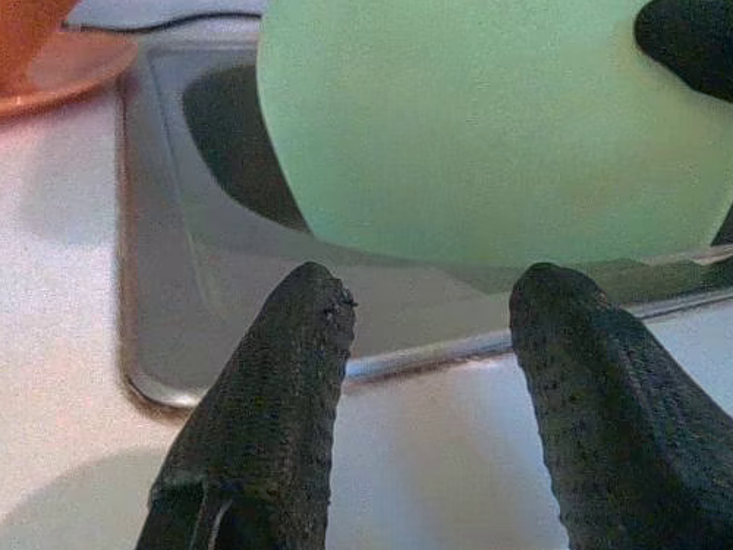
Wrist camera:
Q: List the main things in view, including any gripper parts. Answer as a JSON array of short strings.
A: ["green plate", "grey metal tray", "orange dish", "black gripper fingers", "white surface", "dark cable"]
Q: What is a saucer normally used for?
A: Holding a cup and catching drips
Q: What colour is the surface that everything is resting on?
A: White
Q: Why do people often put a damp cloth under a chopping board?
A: To stop it slipping
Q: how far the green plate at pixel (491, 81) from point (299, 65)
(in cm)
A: The direct distance between the green plate at pixel (491, 81) and point (299, 65) works out to 10.4 centimetres.
